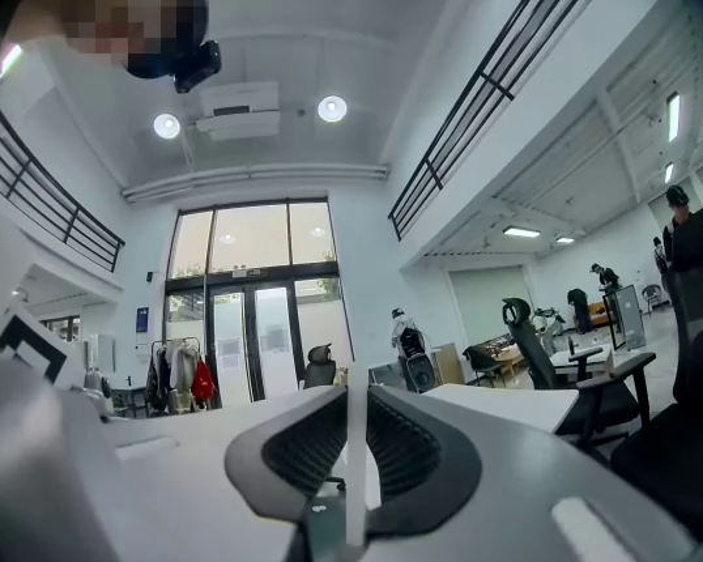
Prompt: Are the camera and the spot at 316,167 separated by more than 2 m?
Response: yes

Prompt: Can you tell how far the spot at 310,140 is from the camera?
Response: around 3.9 m

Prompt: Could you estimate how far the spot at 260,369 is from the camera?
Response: around 3.0 m

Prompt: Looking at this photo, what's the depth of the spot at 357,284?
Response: around 3.7 m

